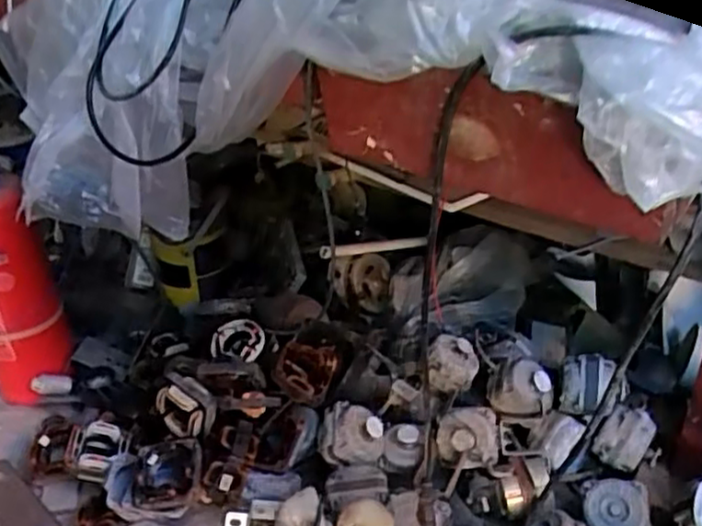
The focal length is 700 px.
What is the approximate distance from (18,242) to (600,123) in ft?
2.825

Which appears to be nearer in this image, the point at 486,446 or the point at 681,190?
the point at 681,190

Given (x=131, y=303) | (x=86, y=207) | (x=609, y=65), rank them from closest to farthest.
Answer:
(x=609, y=65) < (x=86, y=207) < (x=131, y=303)

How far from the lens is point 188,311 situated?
1.317m

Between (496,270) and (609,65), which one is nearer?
(609,65)

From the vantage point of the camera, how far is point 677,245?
0.896 meters

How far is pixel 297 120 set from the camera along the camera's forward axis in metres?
1.091

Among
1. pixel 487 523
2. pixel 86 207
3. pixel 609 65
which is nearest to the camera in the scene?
pixel 609 65

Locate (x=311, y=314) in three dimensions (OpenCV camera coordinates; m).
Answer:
(-0.070, 0.093, 1.260)

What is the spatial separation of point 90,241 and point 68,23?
0.668 metres

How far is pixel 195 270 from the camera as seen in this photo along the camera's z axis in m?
1.307

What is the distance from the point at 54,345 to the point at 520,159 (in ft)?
2.789

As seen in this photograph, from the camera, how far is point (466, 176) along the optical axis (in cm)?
60.2

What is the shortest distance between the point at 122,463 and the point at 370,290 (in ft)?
1.700

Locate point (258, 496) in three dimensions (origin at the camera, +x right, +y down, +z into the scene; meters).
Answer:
(-0.120, 0.301, 0.911)

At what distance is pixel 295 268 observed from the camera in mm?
1378

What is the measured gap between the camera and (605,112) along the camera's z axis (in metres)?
0.432

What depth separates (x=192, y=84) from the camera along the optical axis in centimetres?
68.5

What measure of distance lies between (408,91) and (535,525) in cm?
57.8

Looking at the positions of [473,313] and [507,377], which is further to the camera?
[473,313]

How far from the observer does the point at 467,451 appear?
95.2cm

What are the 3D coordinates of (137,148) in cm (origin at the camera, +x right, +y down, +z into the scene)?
(-22.0, -11.8, 73.2)

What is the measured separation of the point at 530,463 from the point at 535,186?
53.9 cm
